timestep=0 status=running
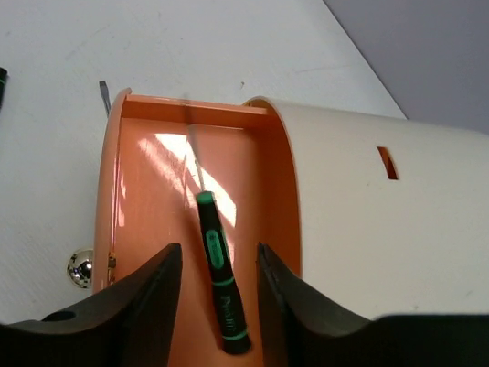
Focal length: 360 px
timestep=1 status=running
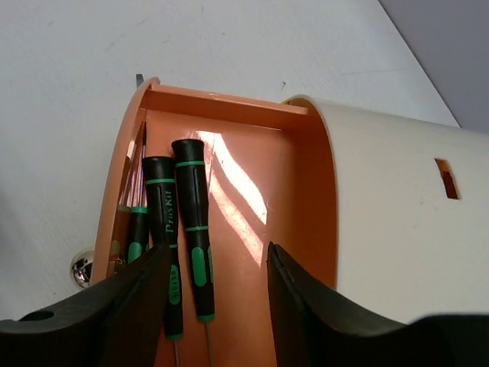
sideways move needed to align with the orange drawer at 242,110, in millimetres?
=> right: 11 mm
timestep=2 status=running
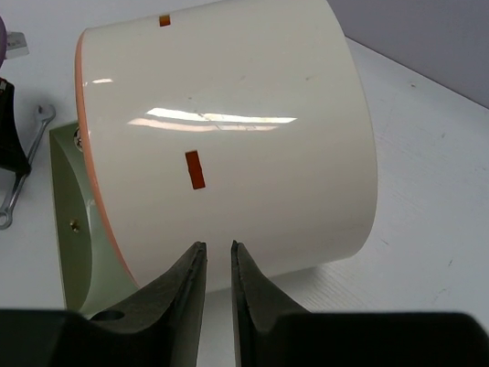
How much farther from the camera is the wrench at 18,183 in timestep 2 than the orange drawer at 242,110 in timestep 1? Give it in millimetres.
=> 295 mm
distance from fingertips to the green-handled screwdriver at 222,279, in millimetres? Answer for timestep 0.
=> approximately 56 mm
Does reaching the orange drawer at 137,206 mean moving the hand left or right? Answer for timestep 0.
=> left
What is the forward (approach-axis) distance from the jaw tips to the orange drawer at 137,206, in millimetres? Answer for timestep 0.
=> approximately 56 mm
